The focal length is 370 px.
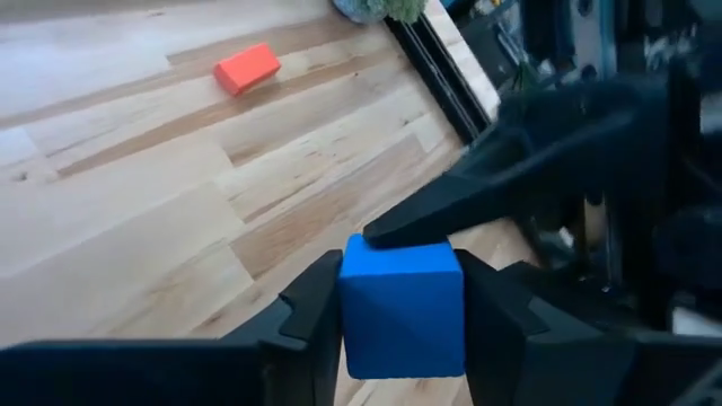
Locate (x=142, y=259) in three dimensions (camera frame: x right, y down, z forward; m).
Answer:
(-0.158, 0.038, 0.259)

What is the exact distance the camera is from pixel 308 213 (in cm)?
35.2

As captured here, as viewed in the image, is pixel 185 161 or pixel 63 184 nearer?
pixel 63 184

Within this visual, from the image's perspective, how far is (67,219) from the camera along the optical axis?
0.241 m

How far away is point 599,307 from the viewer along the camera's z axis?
0.119 metres

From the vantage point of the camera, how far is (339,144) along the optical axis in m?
0.403

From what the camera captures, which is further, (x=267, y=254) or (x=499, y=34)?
(x=499, y=34)

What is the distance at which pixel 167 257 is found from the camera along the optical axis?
0.881 ft

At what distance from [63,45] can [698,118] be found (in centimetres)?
37.7

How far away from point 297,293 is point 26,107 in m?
0.290

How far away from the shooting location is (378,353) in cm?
8.9

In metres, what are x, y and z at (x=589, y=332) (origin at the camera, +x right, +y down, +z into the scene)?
(0.039, 0.022, 0.063)

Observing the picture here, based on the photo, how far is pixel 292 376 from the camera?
4.9 centimetres

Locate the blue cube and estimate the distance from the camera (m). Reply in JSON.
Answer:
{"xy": [402, 303], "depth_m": 0.087}

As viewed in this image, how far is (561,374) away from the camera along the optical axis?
5.4 cm

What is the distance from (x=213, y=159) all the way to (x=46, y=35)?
5.68 inches

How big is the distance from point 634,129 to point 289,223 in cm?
27.8

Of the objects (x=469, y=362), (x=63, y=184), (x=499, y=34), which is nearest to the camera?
(x=469, y=362)
